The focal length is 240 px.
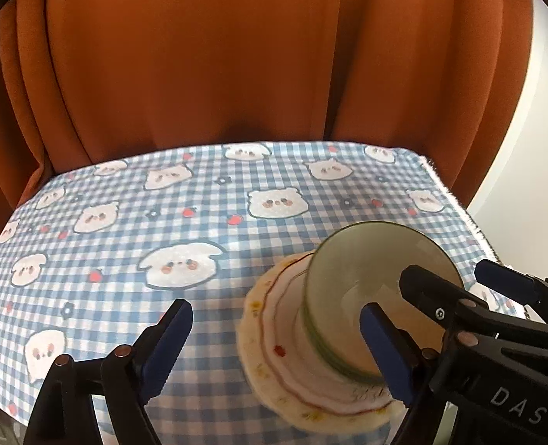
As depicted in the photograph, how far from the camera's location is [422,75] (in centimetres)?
44.0

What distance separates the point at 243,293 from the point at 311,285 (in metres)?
0.145

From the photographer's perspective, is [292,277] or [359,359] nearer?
[359,359]

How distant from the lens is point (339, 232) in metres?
0.182

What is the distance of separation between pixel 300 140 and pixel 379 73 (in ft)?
0.868

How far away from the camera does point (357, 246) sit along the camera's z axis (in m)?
0.184

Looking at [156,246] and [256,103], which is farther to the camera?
[256,103]

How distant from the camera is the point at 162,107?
1.431ft

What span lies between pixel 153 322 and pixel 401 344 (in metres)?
0.261

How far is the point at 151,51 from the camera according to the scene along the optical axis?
1.092ft

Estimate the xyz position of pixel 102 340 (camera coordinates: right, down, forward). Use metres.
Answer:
(-0.209, 0.138, 0.207)

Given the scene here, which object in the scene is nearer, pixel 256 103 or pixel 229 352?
pixel 229 352

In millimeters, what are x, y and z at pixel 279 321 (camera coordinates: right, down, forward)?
(5, 91, 208)

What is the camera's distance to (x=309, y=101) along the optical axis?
1.569 feet

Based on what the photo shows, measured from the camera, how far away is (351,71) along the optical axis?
447 millimetres

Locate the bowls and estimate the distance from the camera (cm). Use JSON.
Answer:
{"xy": [373, 272], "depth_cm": 18.0}

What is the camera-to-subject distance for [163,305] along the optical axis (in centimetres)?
25.4

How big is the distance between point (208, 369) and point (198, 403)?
4.0 cm
